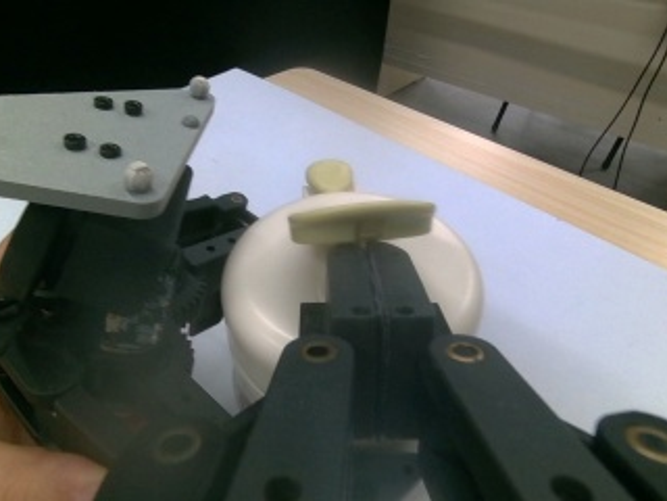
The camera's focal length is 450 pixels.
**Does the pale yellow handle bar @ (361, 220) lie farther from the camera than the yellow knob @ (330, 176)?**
no

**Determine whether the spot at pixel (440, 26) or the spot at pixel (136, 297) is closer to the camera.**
spot at pixel (136, 297)

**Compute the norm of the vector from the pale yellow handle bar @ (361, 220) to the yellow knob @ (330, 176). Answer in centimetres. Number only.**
7.7

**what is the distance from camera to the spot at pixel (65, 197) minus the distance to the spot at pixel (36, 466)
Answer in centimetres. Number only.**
-2.2

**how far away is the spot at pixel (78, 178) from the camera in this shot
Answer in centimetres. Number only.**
8.5

